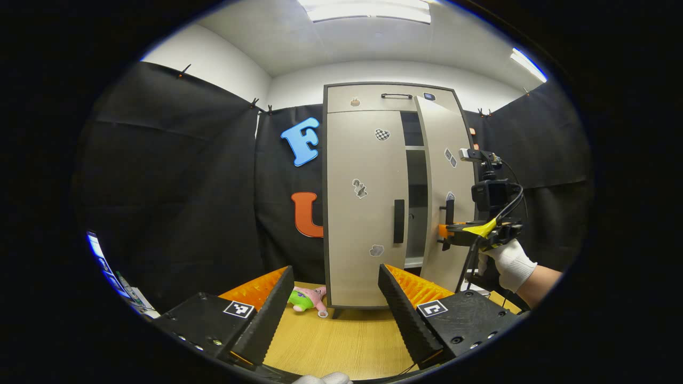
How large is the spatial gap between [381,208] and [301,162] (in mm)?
648

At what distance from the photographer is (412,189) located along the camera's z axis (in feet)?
2.291

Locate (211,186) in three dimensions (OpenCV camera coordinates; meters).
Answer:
(-0.633, -0.047, 0.672)

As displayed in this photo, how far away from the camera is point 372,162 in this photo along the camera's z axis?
49.1 centimetres

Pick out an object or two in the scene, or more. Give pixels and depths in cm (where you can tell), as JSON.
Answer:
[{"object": "shoe cabinet", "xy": [373, 98], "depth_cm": 49.5}, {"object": "desk", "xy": [342, 346]}]

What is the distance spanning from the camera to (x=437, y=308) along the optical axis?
6.4cm

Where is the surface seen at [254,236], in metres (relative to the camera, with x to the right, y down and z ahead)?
(-0.497, 0.280, 0.893)

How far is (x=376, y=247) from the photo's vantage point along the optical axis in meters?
0.485

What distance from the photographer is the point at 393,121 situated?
19.11 inches

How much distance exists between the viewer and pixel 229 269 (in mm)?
693

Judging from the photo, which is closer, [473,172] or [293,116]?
[473,172]

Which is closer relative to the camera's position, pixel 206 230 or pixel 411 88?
pixel 411 88

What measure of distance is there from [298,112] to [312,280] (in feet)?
4.081

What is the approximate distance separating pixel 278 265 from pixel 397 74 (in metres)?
2.060

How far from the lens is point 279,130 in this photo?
3.271ft

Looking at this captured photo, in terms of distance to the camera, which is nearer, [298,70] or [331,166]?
[331,166]

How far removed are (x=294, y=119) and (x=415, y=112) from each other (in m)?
0.793

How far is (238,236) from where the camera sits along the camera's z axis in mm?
792
